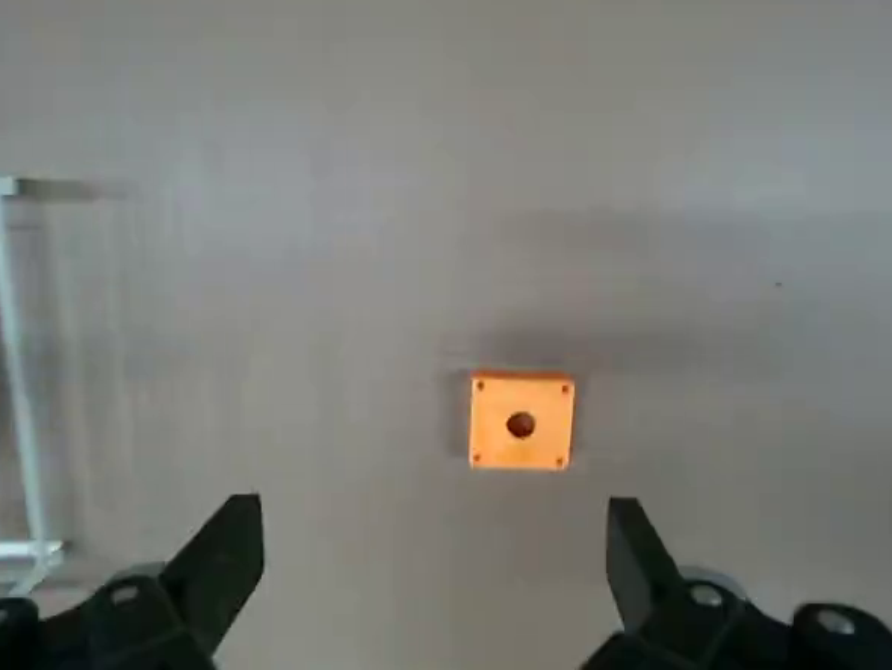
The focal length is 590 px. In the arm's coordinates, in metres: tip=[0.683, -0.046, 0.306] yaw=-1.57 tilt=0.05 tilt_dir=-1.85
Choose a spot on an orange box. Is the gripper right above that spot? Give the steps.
Orange box: at (522, 413)
Going straight down, the gripper lands at: (448, 324)
Offset right in the image ~ 0.056 m
Offset up in the image ~ -0.067 m
Image right, in the arm's axes = (cos(yaw), sin(yaw)) = (cos(-1.57), sin(-1.57)) = (0.001, -1.000)
Image up, in the arm's axes = (-sin(yaw), cos(yaw)) = (1.000, 0.001)
Move = offset right * image right + offset up * image up = 0.056 * (0.001, -1.000) + (-0.067) * (1.000, 0.001) = (-0.067, -0.056) m
Goal = tip + move = (0.683, -0.046) + (-0.067, -0.056) = (0.616, -0.102) m
Length of the move = sqrt((-0.067)**2 + (-0.056)**2) = 0.087 m
Lined up (within 0.02 m)? 0.087 >= 0.02, so no
